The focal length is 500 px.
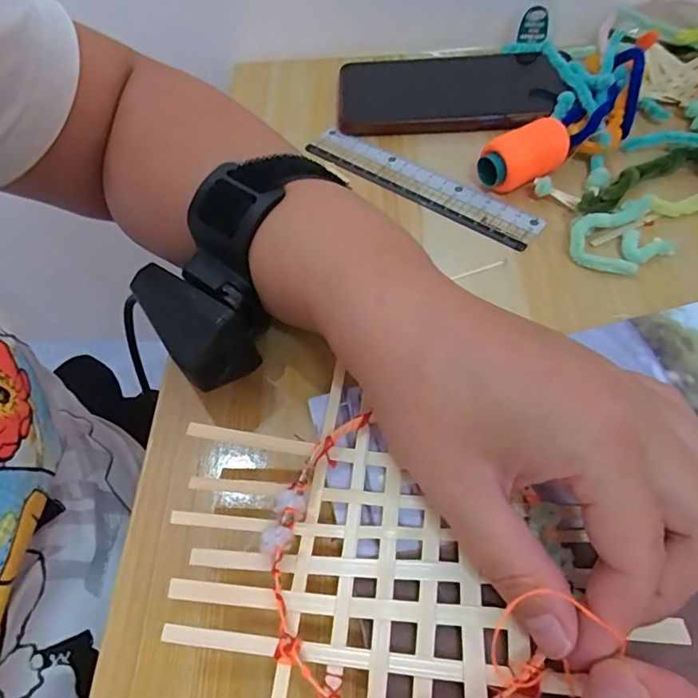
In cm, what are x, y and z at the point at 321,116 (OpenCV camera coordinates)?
(-2.0, -16.6, 35.9)

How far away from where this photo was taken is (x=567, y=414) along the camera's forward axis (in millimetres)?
135

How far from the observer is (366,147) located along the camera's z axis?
1.086 ft

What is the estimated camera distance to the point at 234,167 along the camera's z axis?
21.2 cm

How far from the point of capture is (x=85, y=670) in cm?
21.6

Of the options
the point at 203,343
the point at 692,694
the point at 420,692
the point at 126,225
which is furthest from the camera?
the point at 126,225

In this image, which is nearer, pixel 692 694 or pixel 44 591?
pixel 692 694

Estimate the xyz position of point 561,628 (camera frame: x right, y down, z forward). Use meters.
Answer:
(0.063, 0.083, 0.150)

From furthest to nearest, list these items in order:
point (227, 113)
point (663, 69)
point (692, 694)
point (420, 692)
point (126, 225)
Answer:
point (663, 69) > point (126, 225) > point (227, 113) > point (420, 692) > point (692, 694)

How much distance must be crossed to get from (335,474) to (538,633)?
8.8cm

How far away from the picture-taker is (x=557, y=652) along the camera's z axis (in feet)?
0.49

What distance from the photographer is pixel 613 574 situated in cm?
14.2

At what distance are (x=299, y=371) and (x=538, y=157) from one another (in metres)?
0.18

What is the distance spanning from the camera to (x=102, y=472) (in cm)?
27.1

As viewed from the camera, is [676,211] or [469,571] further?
[676,211]

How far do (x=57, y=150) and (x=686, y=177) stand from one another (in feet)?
1.13

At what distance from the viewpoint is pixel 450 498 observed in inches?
6.15

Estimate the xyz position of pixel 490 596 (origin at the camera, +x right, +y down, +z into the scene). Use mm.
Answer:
(49, 86, 175)

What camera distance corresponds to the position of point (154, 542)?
0.20 meters

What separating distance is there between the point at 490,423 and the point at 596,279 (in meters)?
0.16

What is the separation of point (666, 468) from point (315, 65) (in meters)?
0.35

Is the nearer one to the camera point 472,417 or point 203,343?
point 472,417

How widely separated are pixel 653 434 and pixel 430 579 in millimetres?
87
